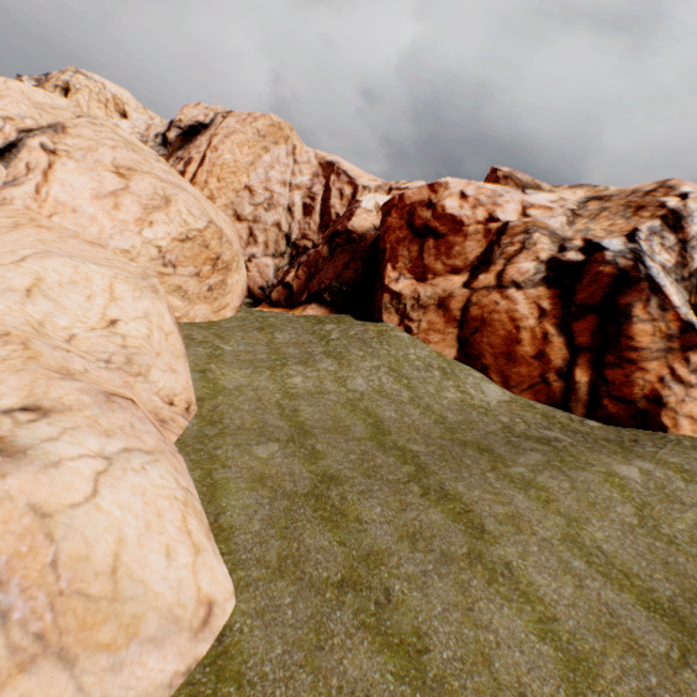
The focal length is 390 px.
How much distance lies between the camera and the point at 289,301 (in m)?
37.5

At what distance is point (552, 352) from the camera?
21.0 metres

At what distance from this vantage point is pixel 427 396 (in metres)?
19.5

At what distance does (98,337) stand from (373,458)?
9357mm

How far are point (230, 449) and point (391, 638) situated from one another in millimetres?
7221

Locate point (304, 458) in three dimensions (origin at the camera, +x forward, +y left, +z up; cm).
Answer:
(1262, 142, -349)

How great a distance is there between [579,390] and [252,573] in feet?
60.9

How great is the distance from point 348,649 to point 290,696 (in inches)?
47.3

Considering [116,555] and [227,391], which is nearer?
[116,555]

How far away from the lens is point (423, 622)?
7495mm

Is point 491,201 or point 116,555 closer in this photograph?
point 116,555

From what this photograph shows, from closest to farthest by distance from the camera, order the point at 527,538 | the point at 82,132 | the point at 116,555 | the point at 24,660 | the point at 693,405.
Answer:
the point at 24,660
the point at 116,555
the point at 527,538
the point at 693,405
the point at 82,132

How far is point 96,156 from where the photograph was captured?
74.7ft

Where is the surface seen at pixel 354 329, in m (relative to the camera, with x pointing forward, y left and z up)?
(25.04, -0.39, 1.19)

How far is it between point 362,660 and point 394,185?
47.6 metres

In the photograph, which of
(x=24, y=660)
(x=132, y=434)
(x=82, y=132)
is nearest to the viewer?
(x=24, y=660)

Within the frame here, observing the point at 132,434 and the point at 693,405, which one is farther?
the point at 693,405

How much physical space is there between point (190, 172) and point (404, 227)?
4561 centimetres

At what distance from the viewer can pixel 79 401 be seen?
27.2 feet

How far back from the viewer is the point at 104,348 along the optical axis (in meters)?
11.7

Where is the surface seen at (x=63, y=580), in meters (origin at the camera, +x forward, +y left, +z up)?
(5.73, 4.12, -3.35)

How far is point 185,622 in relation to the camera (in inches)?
258

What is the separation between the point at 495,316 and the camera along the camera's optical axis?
2252 centimetres
